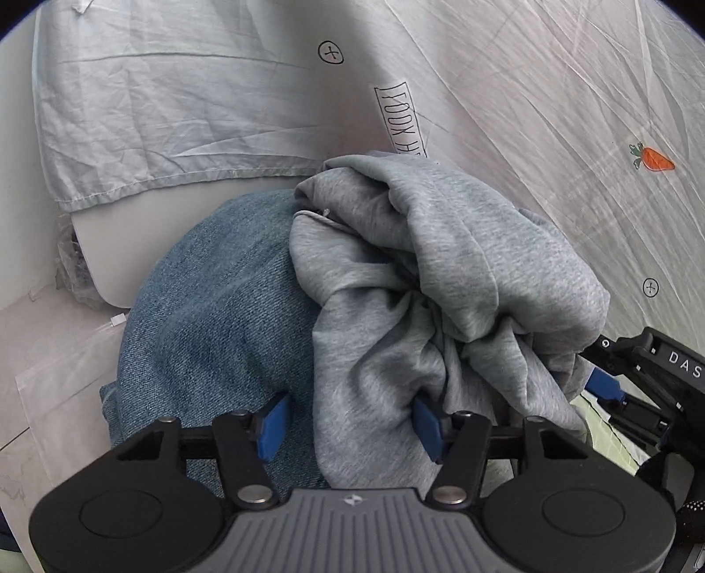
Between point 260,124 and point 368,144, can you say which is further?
point 368,144

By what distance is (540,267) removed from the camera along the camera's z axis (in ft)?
0.379

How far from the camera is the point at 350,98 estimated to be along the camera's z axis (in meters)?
0.262

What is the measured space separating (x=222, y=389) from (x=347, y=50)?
28.3 centimetres

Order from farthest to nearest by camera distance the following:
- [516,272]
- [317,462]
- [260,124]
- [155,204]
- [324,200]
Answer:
[260,124] → [155,204] → [324,200] → [317,462] → [516,272]

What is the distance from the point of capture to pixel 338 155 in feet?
1.093

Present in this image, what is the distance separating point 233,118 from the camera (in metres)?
0.230

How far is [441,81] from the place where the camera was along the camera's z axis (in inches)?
10.20

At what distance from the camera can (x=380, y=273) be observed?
0.446 ft

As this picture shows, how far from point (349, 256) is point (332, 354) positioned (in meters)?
0.045

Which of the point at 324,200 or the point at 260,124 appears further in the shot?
the point at 260,124

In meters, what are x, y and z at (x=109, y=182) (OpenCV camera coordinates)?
(-0.180, -0.103, 0.179)

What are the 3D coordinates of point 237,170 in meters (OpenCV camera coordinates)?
(-0.106, -0.140, 0.271)

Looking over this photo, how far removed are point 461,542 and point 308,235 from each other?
0.136 meters

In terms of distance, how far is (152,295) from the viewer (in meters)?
0.176

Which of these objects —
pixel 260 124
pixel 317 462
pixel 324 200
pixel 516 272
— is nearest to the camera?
pixel 516 272

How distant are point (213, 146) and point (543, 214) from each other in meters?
0.380

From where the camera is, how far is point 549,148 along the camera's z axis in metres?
0.296

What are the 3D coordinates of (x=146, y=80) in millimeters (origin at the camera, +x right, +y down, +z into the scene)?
(-145, -169, 150)

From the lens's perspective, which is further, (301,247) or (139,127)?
(139,127)

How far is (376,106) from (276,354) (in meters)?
0.250

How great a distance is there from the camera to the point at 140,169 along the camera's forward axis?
0.196 metres

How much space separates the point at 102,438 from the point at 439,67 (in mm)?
458
